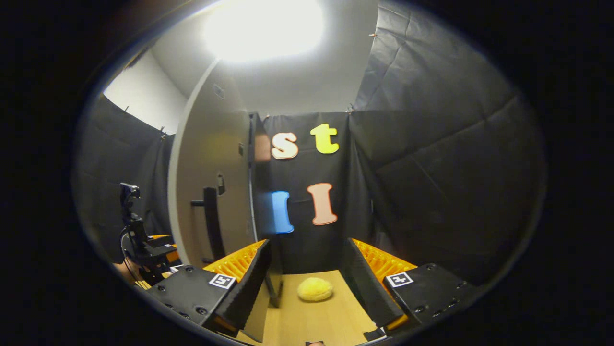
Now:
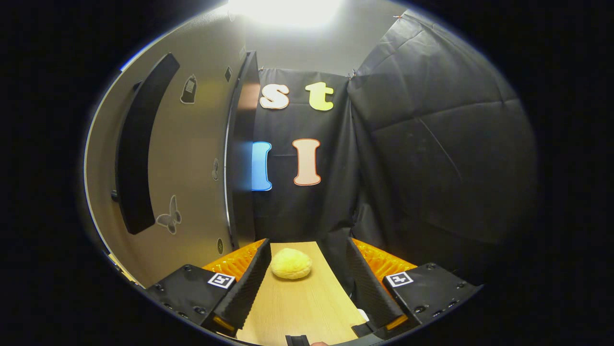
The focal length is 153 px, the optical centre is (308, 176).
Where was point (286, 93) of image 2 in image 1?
[294, 141]
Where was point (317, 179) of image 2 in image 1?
[334, 217]
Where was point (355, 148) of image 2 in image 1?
[367, 186]
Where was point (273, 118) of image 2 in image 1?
[286, 168]
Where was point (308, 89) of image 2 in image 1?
[313, 133]
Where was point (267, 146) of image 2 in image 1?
[285, 194]
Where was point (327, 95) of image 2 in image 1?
[331, 136]
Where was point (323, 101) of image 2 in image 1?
[328, 143]
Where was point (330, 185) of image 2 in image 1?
[346, 221]
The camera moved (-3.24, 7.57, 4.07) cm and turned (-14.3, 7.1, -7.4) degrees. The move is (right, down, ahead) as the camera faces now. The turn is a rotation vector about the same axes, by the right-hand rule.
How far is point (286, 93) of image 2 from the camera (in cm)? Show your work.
Same point in image 1: (294, 141)
Lens distortion: too large to triangulate
Estimated depth ≈ 87.7 cm
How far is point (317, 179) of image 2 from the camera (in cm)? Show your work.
Same point in image 1: (334, 217)
Lens distortion: too large to triangulate
Estimated depth ≈ 94.3 cm
